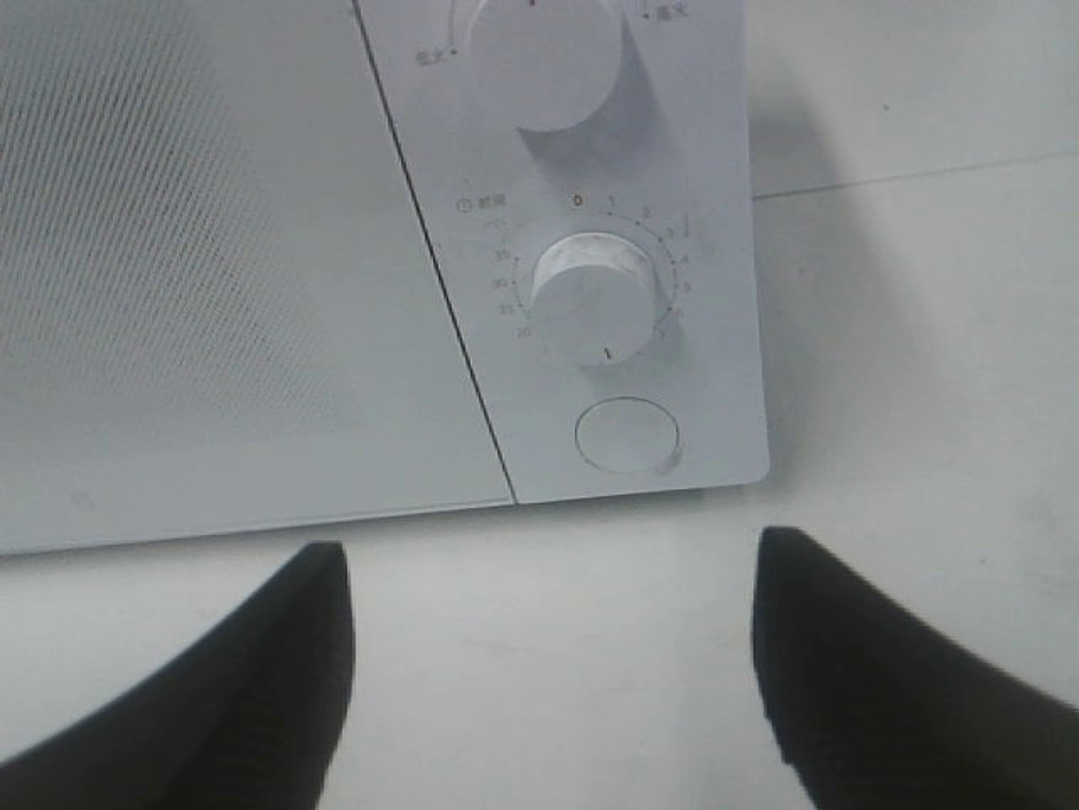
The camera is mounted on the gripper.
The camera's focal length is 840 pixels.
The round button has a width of 35 mm.
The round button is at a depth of 287 mm.
